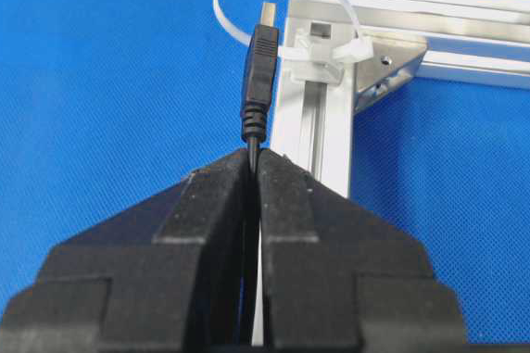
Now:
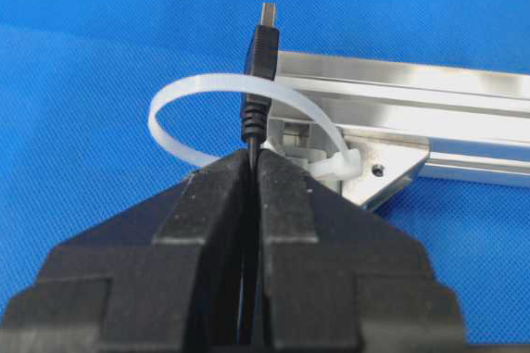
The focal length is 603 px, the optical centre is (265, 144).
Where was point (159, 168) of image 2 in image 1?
[204, 68]
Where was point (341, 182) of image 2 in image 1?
[357, 64]
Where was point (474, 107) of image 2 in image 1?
[464, 15]
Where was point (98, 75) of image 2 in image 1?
out of view
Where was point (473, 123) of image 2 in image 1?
[463, 26]
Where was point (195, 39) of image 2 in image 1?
out of view
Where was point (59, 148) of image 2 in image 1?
[121, 52]
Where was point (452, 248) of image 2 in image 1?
[445, 133]
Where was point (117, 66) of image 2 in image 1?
out of view
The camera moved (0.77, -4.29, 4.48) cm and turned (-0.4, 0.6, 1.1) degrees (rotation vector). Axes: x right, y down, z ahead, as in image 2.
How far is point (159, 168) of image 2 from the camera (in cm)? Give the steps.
Same point in image 1: (204, 68)
Lens distortion: small
Without the rotation = (204, 68) rotated by (0.4, -0.6, -1.1) degrees = (196, 65)
Shift in y = 65 - 168 = -103 px
Pixels from centre = 65 - 144 = -79 px
Depth = (focal length × move down - pixels from centre × move ahead) / shift = (603 × (-4.29) - (-79) × 4.48) / (-103) = (-2586.87 - (-353.92)) / (-103) = -2232.95 / (-103) = 21.7 cm
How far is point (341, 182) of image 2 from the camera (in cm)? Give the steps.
Same point in image 1: (357, 64)
Lens distortion: small
Without the rotation = (357, 64) rotated by (0.4, -0.6, -1.1) degrees = (349, 58)
Shift in y = 58 - 182 = -124 px
Pixels from centre = 58 - 144 = -86 px
Depth = (focal length × move down - pixels from centre × move ahead) / shift = (603 × (-4.29) - (-86) × 4.48) / (-124) = (-2586.87 - (-385.28)) / (-124) = -2201.59 / (-124) = 17.8 cm
